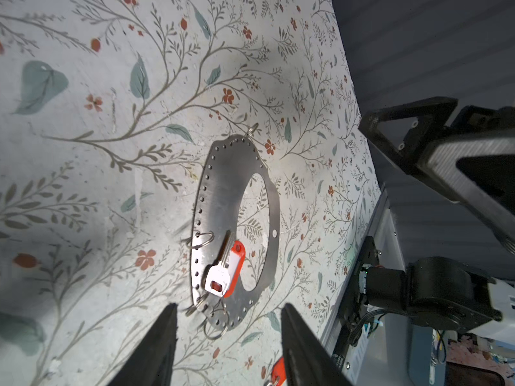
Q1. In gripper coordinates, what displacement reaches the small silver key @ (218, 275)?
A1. left 0.7 centimeters, down 5.7 centimeters, forward 7.8 centimeters

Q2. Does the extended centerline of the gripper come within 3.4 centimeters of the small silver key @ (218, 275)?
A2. no

